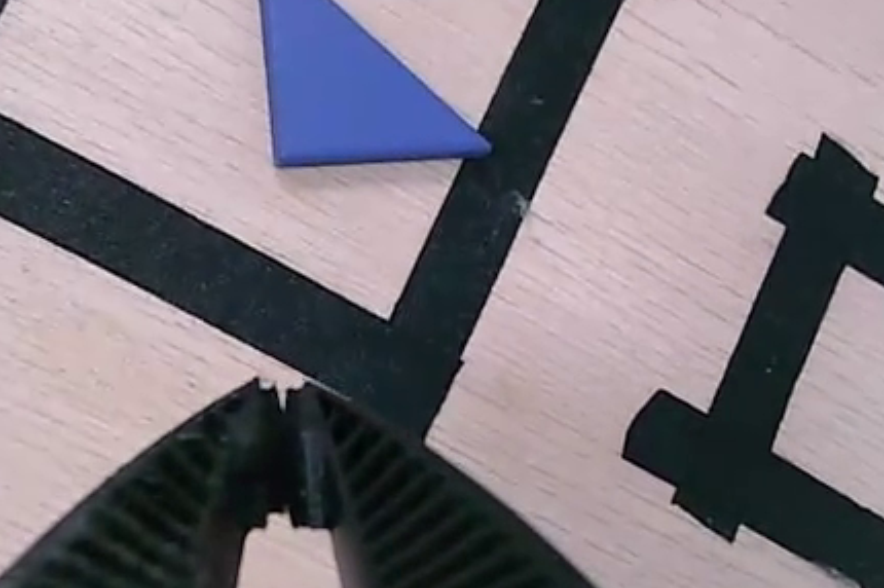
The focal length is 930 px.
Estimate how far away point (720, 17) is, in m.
0.227
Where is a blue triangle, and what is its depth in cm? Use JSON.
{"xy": [348, 103], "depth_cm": 19.7}
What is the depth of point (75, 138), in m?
0.192
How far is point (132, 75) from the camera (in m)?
0.196
